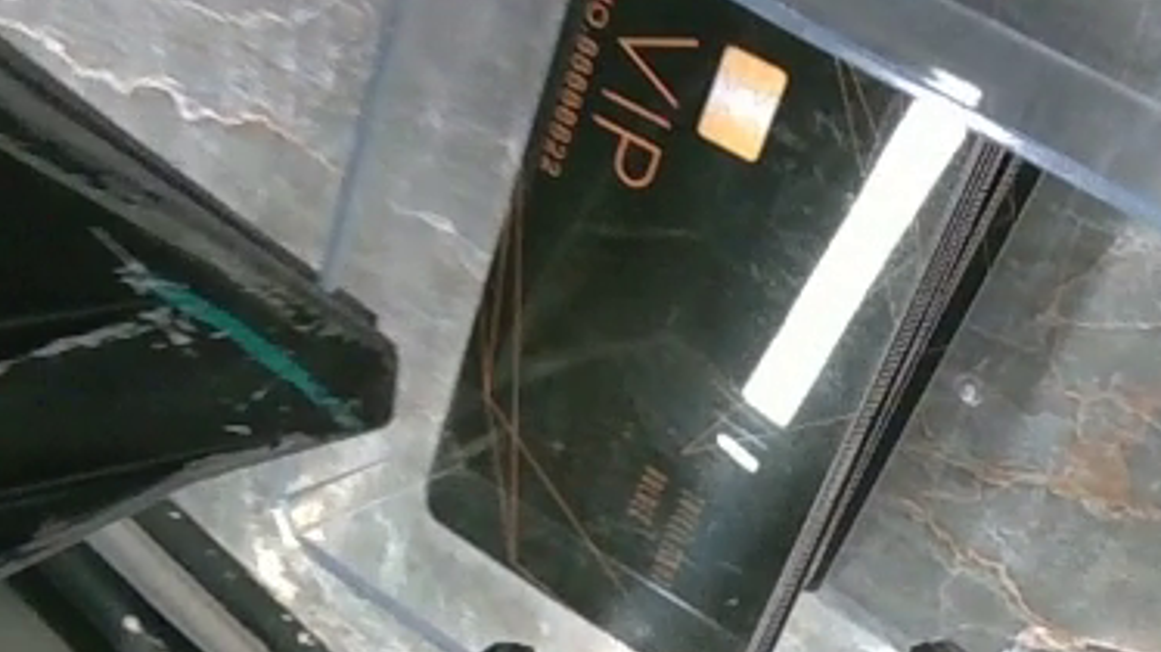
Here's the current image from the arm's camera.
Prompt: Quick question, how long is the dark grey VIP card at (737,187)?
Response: 7.8 cm

